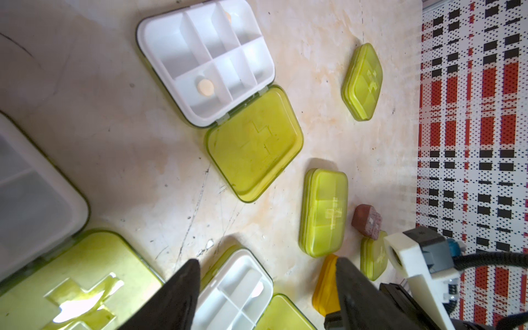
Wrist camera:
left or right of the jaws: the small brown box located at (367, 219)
right
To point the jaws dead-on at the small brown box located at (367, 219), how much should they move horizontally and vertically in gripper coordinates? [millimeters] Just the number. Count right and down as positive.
158, 115
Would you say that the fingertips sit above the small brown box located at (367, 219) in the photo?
no
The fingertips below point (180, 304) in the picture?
no
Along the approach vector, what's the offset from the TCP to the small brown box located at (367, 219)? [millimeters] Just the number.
156
